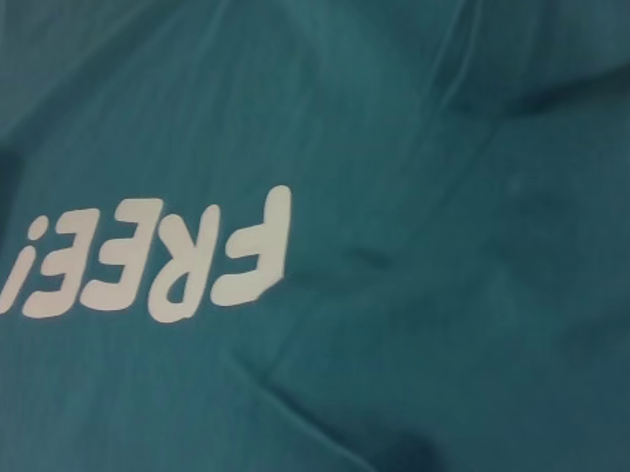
### At what distance from the camera does the point at (441, 56) appear, in millimeters?
305 mm.

### Give me the depth of the point at (522, 214). (in millimeters)
259 mm.

### how far away is the point at (33, 308) from the camera in this shot
(in millimeters)
395 mm.

### What's the distance between the point at (530, 232) and the point at (67, 463), in millimeters?
208 mm.

